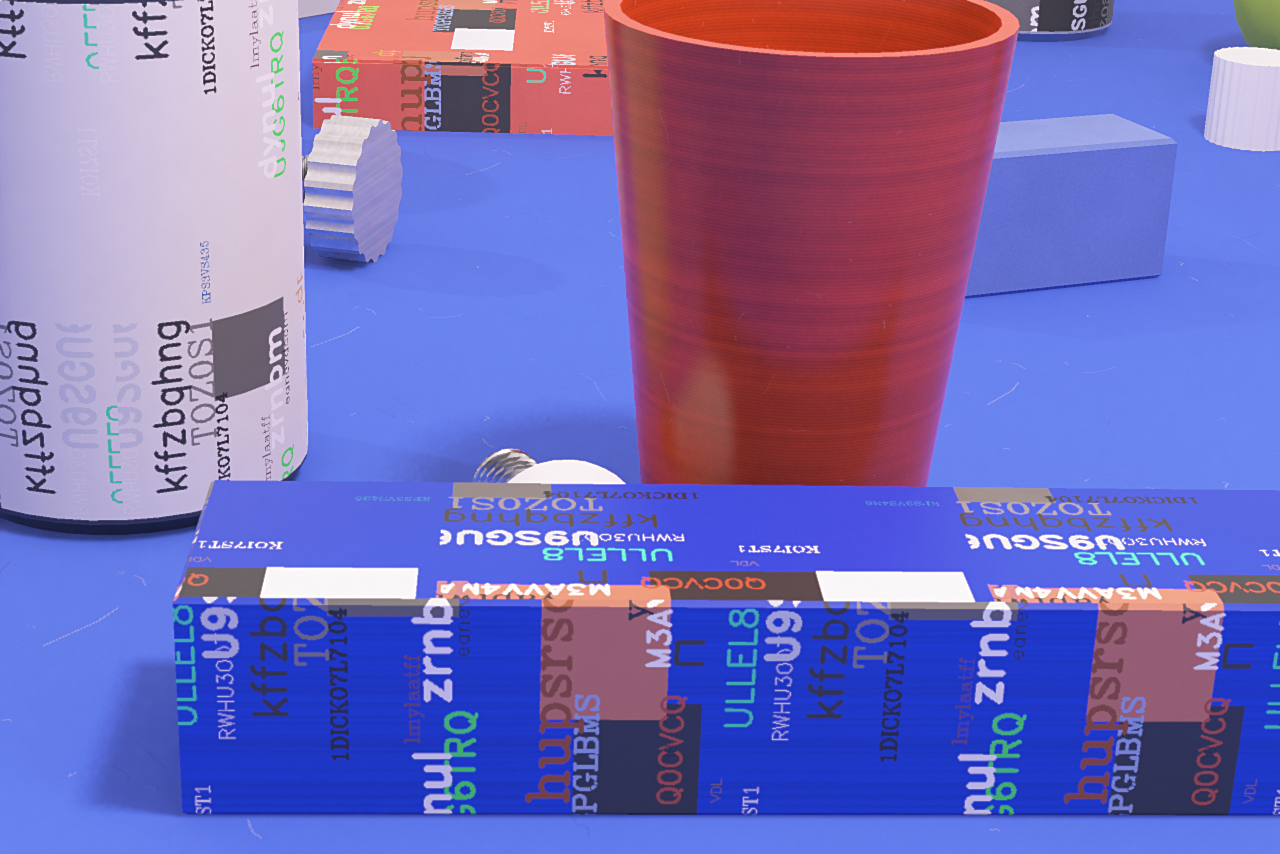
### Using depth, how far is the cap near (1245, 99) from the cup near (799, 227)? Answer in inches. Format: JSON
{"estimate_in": 16.2}

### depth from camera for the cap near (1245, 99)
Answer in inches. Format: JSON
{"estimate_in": 29.8}

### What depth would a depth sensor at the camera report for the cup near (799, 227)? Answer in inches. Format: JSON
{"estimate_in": 15.4}

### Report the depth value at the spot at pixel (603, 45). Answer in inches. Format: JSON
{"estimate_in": 30.5}

